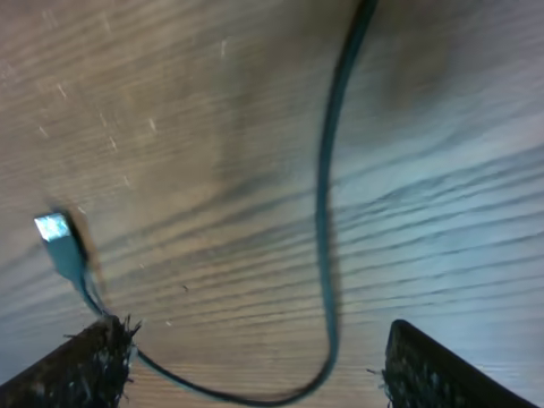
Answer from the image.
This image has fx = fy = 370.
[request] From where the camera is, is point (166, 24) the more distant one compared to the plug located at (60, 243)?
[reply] no
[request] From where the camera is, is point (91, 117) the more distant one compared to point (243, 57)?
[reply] yes
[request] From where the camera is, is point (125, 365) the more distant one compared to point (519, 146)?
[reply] no
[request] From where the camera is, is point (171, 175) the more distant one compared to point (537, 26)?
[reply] yes
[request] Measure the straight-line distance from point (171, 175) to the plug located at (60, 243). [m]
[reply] 0.086 m
